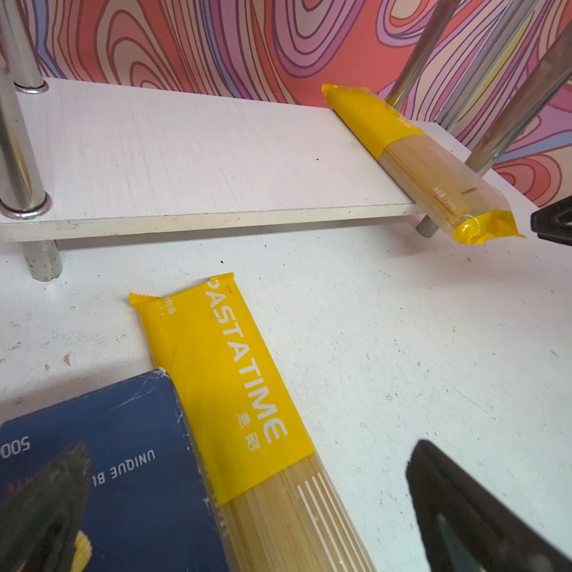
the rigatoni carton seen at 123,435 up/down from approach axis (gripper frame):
down 3.2 cm
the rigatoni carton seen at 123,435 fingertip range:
7.2 cm
